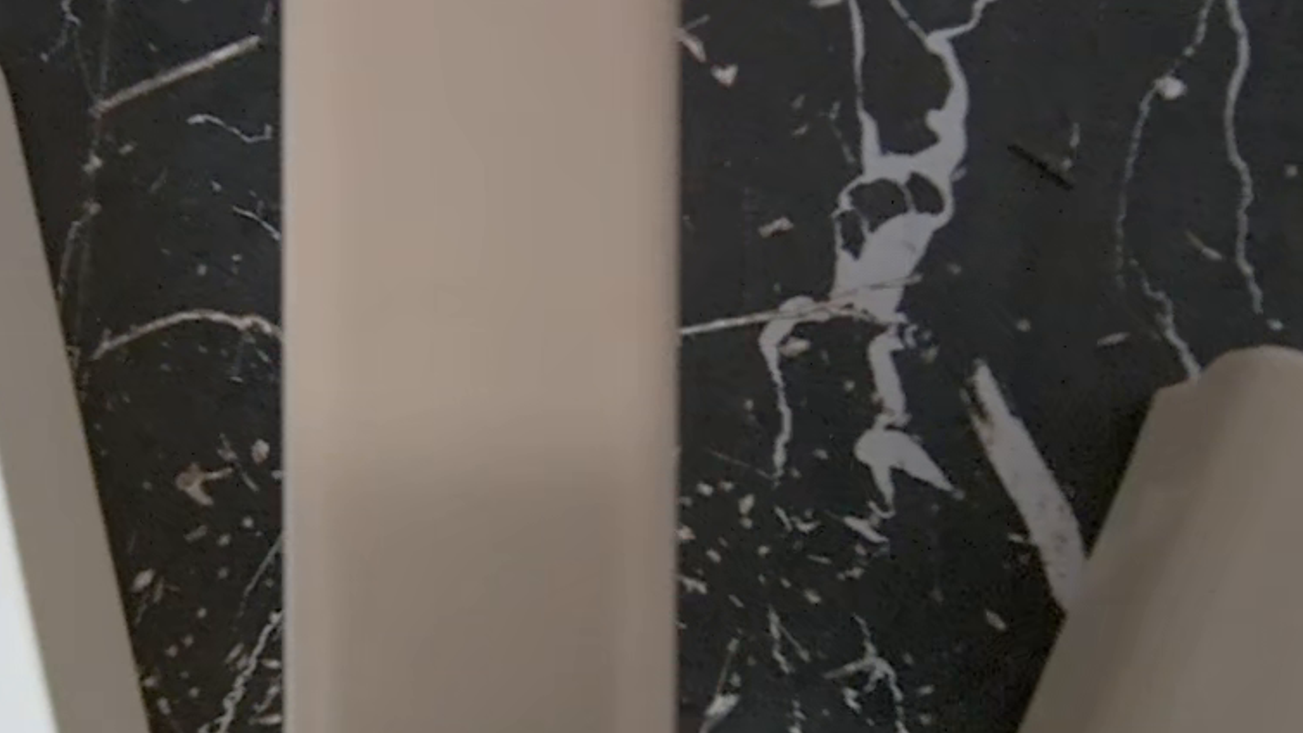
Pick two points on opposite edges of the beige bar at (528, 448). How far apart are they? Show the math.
True size ≈ 2.5 cm
Endpoints: (287, 448), (673, 448)
Apparent size = 673 − 287 = 386 px
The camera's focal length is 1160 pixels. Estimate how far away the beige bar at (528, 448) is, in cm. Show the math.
Distance = focal length × true size / apparent size = 1160 × 2.5 / 386 = 7.5 cm
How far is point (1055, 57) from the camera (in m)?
0.171
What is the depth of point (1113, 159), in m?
0.169
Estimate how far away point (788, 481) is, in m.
0.168
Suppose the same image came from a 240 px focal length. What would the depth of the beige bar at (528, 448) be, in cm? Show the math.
Distance = focal length × true size / apparent size = 240 × 2.5 / 386 = 1.6 cm
